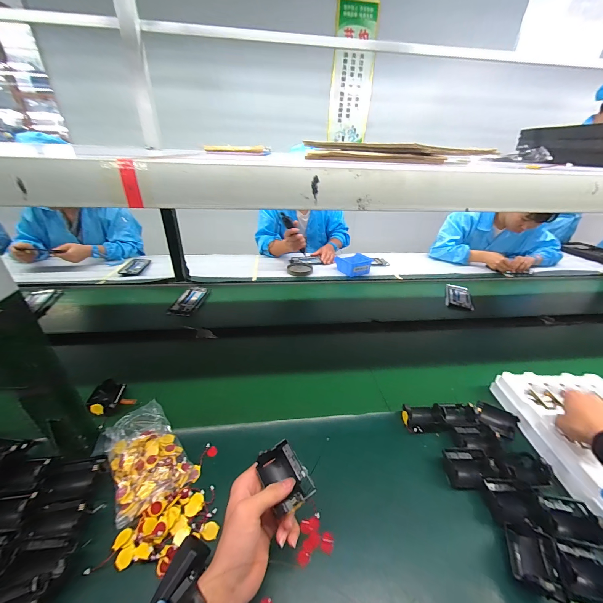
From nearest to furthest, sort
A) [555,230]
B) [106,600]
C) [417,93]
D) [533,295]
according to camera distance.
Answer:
[106,600]
[533,295]
[555,230]
[417,93]

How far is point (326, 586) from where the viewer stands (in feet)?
1.116

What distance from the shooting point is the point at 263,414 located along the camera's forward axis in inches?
26.87

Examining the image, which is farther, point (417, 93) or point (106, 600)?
point (417, 93)

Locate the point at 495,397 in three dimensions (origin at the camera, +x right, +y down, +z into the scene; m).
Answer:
(0.437, 0.216, 0.602)

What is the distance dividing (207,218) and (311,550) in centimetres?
107.6

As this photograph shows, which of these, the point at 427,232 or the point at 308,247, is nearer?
the point at 308,247

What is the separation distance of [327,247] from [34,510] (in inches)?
47.04

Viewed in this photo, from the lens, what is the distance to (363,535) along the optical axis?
389 mm

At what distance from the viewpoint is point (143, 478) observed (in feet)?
1.367

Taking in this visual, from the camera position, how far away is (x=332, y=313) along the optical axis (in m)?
1.189

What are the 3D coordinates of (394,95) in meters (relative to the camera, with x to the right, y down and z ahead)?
(0.749, -1.659, 2.158)

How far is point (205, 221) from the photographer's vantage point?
43.01 inches

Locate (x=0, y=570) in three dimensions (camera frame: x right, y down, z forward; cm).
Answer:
(-35.9, 32.0, 31.8)

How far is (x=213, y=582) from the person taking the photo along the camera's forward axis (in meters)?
0.266

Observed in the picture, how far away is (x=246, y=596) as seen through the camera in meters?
0.277

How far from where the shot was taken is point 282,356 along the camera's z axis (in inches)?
40.81

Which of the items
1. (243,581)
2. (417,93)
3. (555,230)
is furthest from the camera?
(417,93)

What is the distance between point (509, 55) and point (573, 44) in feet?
0.746

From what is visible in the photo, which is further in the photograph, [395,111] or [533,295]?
[395,111]

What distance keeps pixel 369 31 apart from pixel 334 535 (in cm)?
255.5

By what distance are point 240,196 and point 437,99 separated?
8.909ft

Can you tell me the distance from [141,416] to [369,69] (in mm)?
2452
